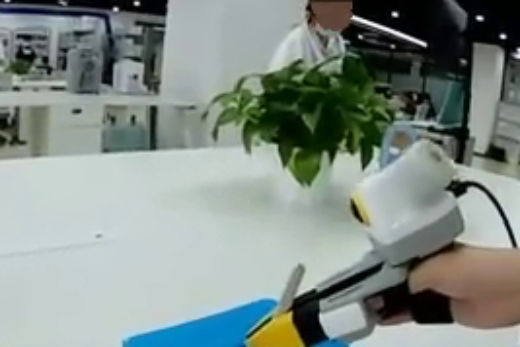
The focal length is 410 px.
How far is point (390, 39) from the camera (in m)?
5.012
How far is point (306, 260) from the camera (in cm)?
61.7
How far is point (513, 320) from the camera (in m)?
0.210
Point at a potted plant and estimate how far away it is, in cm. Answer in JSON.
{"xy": [318, 114], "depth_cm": 73.6}
